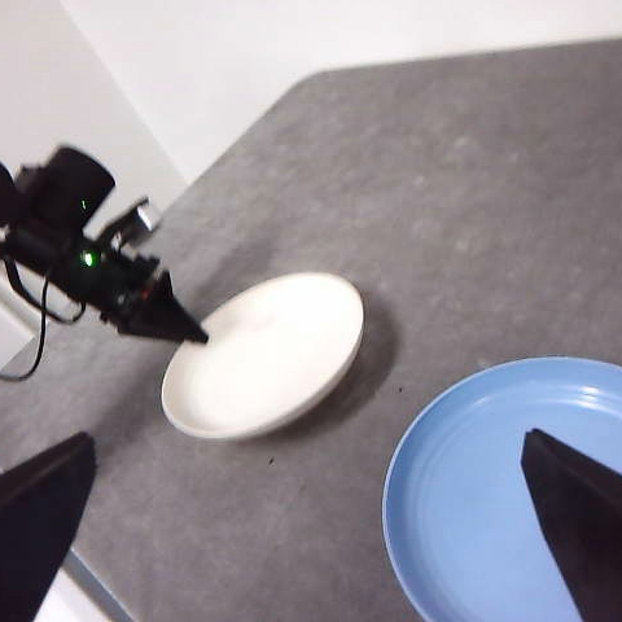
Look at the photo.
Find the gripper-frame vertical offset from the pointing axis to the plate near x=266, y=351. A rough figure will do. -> Down by 17 cm.
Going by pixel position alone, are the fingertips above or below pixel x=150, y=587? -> Above.
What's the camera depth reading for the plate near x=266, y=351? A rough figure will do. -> 56 cm.
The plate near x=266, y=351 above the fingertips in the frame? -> Yes.
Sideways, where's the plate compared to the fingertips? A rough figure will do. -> Left by 4 cm.
